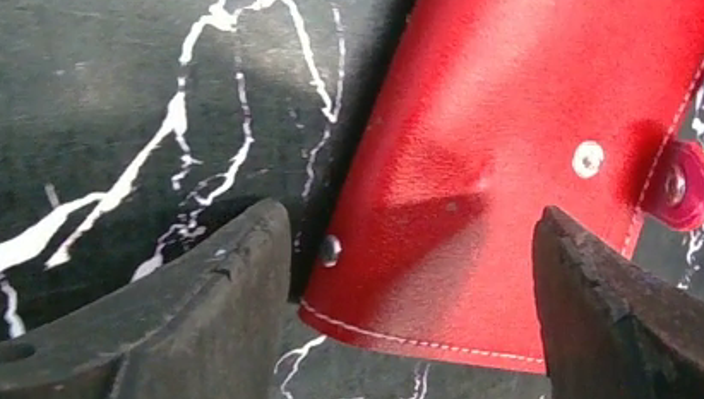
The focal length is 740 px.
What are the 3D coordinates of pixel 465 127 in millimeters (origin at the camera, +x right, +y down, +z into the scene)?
(23, -15, 150)

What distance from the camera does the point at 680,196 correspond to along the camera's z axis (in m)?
0.18

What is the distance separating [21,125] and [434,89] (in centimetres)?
7.4

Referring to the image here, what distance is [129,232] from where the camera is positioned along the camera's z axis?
0.457 ft

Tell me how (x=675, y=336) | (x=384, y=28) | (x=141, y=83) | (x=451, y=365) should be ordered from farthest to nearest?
(x=451, y=365) → (x=384, y=28) → (x=141, y=83) → (x=675, y=336)

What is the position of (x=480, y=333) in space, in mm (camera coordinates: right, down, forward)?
(29, 30, 169)

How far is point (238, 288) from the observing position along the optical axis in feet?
0.37

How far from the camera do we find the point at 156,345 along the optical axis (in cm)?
8.2

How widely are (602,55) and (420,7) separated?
0.04m

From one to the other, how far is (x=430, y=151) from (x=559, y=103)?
3.2cm

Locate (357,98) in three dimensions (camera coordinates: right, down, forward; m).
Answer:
(0.001, -0.021, 0.154)

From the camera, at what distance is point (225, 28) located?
0.13 meters

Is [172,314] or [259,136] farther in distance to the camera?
[259,136]

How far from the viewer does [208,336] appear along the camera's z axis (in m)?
0.10

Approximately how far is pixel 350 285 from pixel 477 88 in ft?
0.16

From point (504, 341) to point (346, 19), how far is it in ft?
0.27

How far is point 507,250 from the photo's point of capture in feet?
0.54

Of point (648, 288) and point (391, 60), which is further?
point (391, 60)

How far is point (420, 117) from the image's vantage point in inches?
5.80

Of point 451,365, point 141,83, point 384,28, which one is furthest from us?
point 451,365

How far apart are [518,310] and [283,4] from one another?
0.09 m

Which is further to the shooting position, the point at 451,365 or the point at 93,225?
the point at 451,365

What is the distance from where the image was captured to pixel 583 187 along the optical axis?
16.9cm
